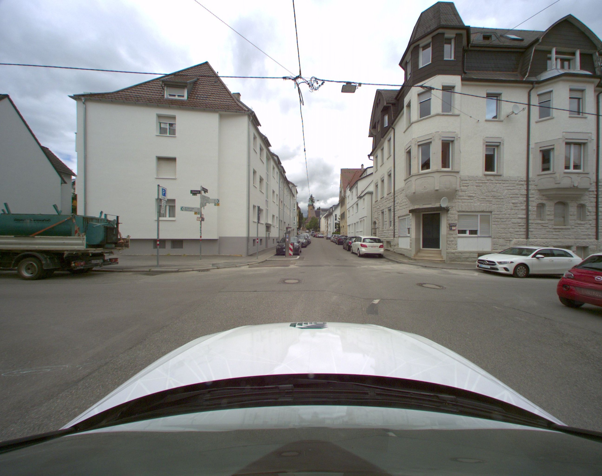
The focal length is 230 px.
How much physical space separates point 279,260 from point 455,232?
1095 cm

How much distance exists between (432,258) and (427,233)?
1756mm

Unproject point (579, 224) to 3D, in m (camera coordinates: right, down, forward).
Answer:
(17.34, -0.74, 14.25)

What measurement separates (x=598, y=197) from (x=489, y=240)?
25.1 ft

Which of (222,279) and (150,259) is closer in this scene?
(222,279)

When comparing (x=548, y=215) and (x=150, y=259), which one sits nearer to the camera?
(x=150, y=259)

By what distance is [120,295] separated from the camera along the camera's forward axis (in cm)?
575

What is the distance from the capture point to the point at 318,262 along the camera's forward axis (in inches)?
490

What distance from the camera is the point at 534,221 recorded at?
1408cm

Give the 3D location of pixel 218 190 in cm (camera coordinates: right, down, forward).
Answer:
(-600, -310, 1553)

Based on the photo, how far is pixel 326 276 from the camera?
8219 mm

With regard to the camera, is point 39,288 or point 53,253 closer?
point 39,288

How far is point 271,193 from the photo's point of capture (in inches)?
955

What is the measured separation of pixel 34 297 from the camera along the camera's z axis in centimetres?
543

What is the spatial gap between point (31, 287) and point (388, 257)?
53.3 feet

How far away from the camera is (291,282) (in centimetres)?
717

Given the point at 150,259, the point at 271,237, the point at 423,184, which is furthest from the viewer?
the point at 271,237

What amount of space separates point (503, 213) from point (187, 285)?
17.6 meters

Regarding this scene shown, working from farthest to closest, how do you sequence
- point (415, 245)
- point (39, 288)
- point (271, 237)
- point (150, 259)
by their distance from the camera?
point (271, 237) → point (415, 245) → point (150, 259) → point (39, 288)

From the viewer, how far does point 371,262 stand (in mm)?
13378

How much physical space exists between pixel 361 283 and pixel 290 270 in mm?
3441

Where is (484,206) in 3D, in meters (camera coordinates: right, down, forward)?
(11.06, -1.81, 13.90)

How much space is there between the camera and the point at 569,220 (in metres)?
14.3
